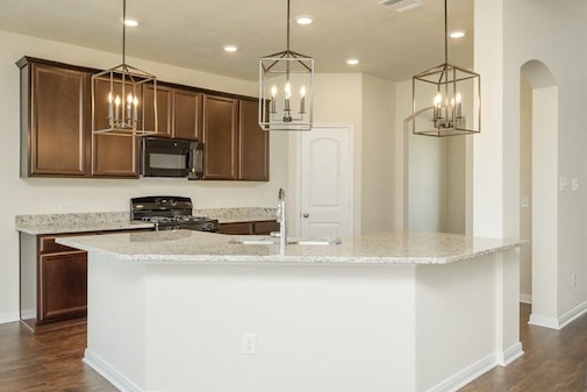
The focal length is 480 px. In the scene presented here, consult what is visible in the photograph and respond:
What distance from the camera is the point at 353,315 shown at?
2.63 meters

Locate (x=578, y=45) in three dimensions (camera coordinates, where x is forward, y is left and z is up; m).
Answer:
(4.48, -2.77, 1.46)

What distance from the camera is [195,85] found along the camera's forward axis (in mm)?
5935

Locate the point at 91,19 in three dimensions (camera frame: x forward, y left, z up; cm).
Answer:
(414, 174, 153)

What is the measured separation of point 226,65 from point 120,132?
2247 millimetres

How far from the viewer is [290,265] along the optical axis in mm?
2663

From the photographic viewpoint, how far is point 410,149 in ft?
26.0

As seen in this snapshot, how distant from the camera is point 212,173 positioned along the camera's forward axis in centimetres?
576

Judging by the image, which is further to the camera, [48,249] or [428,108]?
[428,108]

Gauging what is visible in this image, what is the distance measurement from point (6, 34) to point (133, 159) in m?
1.60

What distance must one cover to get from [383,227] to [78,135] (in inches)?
154

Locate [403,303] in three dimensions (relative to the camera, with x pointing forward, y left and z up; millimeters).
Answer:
(2589, -605, -584)

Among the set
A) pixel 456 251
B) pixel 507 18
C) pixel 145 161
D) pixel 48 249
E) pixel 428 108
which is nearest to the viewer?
pixel 456 251

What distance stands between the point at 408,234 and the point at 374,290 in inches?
39.8

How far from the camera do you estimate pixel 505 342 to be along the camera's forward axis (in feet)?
10.8

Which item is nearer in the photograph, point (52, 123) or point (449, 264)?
point (449, 264)

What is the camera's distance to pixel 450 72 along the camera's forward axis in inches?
218

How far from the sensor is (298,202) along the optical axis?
20.5ft

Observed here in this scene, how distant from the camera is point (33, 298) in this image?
4.37 metres

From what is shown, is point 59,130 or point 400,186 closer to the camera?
point 59,130

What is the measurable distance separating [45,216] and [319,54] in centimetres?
327

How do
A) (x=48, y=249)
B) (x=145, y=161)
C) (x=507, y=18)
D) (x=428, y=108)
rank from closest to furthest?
(x=507, y=18) → (x=48, y=249) → (x=145, y=161) → (x=428, y=108)

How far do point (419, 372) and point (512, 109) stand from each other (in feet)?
6.74
